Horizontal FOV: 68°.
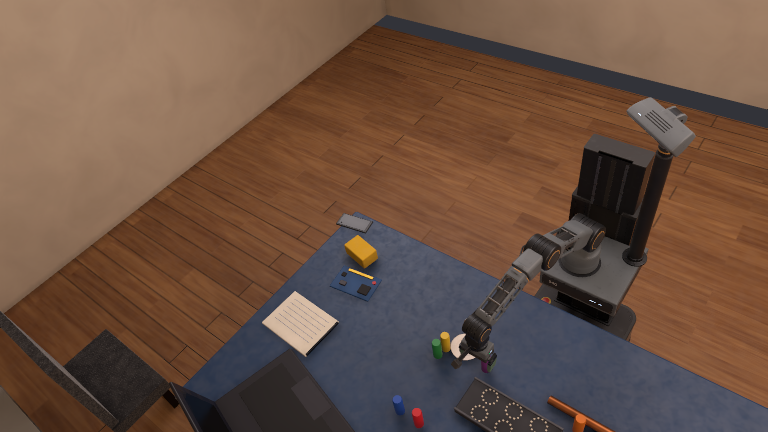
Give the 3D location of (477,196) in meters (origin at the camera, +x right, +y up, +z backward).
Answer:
(0.602, 0.126, -3.677)

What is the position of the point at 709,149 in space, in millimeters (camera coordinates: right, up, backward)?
(2098, 429, -3681)

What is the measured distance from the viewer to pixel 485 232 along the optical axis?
3464 millimetres

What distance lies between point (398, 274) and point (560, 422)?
84.5cm

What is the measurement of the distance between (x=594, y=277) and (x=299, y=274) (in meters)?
1.197

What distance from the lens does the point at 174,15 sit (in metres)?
3.710

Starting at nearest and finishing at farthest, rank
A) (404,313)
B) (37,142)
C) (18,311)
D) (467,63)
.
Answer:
(404,313) < (37,142) < (18,311) < (467,63)

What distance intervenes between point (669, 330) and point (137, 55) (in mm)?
3468

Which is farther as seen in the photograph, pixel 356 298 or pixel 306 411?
pixel 356 298

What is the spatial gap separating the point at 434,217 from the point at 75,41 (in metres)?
2.344

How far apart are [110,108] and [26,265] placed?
110.4 cm

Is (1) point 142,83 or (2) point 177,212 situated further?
(2) point 177,212

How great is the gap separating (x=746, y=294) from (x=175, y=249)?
3324 millimetres

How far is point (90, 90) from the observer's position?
3455 millimetres

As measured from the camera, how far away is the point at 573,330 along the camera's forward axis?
210.0cm

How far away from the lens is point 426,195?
374.5cm

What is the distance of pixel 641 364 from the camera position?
1977 mm

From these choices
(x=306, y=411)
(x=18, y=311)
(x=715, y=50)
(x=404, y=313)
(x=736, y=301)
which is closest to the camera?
(x=306, y=411)

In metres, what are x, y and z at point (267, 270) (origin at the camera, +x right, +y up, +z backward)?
(-0.712, -0.333, -3.493)

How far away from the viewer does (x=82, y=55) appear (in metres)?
3.340

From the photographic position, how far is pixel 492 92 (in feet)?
14.452

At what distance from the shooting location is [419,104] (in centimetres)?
442.7

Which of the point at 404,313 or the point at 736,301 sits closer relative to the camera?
the point at 404,313
